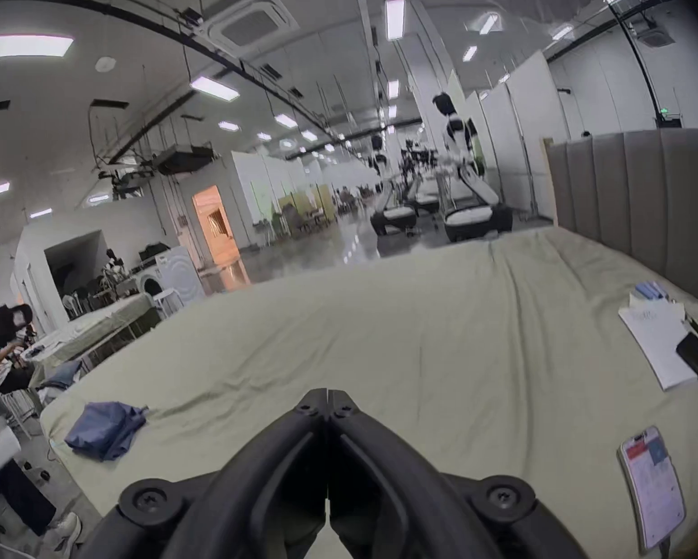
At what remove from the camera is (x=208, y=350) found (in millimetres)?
660

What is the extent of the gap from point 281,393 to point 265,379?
6.6 cm

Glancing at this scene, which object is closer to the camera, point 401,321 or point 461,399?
point 461,399

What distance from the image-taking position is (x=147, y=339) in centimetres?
91.3

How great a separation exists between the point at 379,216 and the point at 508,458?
3.946m

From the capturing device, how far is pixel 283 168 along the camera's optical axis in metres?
8.028

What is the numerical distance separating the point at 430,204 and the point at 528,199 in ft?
6.942

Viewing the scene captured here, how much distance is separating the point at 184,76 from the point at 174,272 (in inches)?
196.19

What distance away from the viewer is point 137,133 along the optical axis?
3.707m

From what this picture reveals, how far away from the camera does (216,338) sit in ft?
2.403

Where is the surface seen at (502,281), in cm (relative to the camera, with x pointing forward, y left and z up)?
(60.3, -40.4, -0.4)

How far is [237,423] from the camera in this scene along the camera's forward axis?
1.196ft

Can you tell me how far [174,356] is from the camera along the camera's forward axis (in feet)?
2.193

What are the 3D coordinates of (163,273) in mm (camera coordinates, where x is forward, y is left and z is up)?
(2364, 2057, 82)

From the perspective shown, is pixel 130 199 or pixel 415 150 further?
pixel 130 199

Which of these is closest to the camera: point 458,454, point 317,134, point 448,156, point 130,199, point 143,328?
point 458,454

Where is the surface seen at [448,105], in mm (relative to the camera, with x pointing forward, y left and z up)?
(2098, -1038, 1739)

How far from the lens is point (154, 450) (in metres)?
0.300

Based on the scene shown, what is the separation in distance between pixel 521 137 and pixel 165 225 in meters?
8.955

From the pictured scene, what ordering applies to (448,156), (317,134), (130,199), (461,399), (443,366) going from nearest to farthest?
(461,399) < (443,366) < (448,156) < (130,199) < (317,134)

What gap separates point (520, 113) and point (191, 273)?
4.537 meters

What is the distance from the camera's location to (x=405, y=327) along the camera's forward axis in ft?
1.782

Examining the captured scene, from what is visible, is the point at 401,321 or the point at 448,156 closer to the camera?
the point at 401,321
